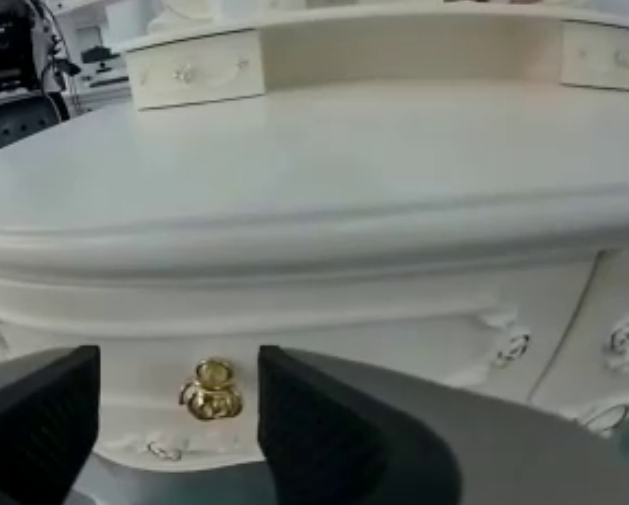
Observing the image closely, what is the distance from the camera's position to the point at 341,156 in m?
0.183

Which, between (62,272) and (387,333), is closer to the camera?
(62,272)

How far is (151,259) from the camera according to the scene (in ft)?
0.375

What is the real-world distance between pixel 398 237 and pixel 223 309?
2.94 inches

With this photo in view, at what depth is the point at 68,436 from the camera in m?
0.069

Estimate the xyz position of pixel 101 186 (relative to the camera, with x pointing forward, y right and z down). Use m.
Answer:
(0.143, -0.108, -0.032)

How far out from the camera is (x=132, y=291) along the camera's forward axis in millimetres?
128

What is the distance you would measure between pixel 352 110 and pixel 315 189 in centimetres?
16.9

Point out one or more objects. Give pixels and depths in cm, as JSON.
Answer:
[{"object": "white counter", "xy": [394, 165], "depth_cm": 17.1}, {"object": "small gold knob", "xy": [212, 388], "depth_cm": 16.1}]

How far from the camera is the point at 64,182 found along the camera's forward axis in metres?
0.152

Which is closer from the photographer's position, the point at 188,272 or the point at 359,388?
the point at 359,388

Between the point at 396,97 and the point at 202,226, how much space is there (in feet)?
0.926

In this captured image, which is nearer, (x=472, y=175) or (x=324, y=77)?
(x=472, y=175)

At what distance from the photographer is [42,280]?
118 millimetres

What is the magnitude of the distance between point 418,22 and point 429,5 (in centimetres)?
2.4

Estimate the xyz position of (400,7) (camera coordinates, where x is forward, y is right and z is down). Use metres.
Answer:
(0.331, 0.119, -0.259)

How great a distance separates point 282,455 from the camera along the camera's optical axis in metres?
0.098

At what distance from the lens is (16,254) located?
0.108 meters
